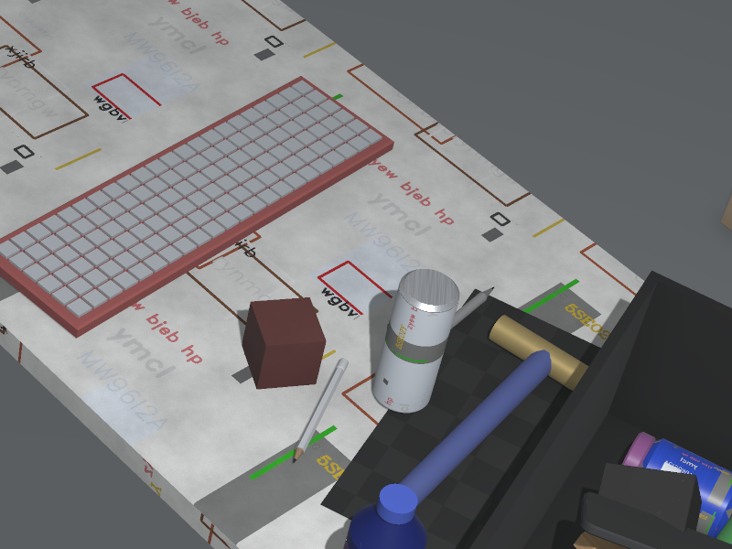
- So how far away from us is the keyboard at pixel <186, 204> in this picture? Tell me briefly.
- 6.7 feet from the camera.
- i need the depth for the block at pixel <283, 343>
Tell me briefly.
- Around 6.1 feet.
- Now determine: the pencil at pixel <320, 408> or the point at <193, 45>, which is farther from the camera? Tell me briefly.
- The more distant is the point at <193, 45>.
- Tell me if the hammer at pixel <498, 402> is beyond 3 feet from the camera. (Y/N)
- Y
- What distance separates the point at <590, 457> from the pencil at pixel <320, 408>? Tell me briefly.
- approx 0.8 feet
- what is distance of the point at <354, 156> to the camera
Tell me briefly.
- The point at <354, 156> sits about 7.0 feet away.
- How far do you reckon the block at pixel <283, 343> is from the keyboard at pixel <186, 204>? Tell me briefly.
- Around 0.8 feet.
